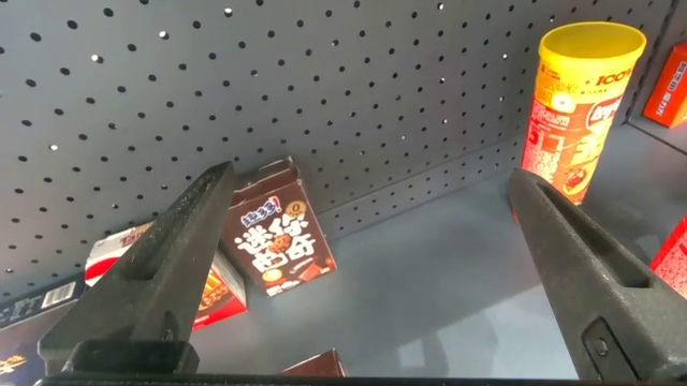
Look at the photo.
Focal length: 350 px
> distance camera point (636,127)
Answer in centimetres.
~49.2 centimetres
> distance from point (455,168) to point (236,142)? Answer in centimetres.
~26.8 centimetres
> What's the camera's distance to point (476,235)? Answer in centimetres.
~41.9 centimetres
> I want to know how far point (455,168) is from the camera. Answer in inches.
~17.6 inches
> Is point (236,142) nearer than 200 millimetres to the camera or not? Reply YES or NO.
NO
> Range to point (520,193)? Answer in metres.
~0.114 metres
